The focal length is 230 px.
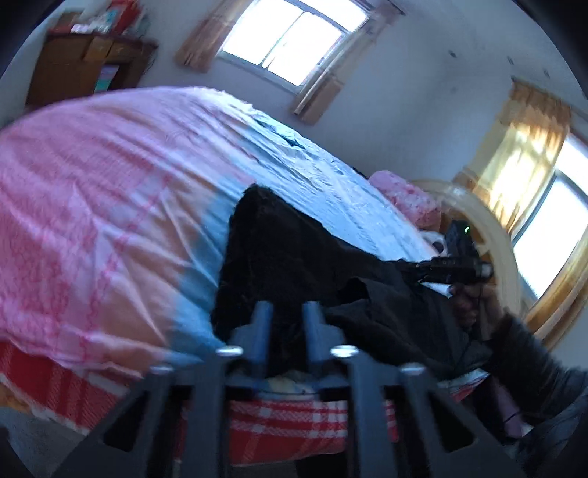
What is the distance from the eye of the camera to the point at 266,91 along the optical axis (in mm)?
1821

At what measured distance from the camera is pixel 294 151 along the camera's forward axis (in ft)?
2.041

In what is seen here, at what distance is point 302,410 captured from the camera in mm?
122

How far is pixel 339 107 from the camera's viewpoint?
6.549ft

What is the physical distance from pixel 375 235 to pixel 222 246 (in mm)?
413

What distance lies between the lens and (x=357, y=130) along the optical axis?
2185 millimetres

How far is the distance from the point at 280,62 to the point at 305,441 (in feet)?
8.524

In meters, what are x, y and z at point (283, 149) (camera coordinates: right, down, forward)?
(-0.011, -0.277, 0.567)

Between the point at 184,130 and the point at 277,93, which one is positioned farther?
the point at 277,93

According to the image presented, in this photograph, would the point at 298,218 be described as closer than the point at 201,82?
Yes

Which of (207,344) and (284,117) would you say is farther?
(284,117)

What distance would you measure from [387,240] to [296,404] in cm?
51.8

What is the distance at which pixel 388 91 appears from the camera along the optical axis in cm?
189.2

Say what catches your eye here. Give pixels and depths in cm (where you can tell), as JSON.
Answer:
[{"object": "red checked sheet", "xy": [286, 423], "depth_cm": 11.3}, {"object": "curved headboard", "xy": [488, 235]}, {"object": "pink pillow", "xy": [408, 198], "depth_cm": 138.6}, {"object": "window", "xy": [290, 40]}, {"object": "wooden cabinet", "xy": [81, 70]}]

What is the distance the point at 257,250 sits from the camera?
6.56 inches

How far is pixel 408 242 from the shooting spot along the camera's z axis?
71.3 centimetres

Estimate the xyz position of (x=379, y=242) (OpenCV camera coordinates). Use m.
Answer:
(0.208, -0.020, 0.478)

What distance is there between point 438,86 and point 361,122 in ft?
4.058
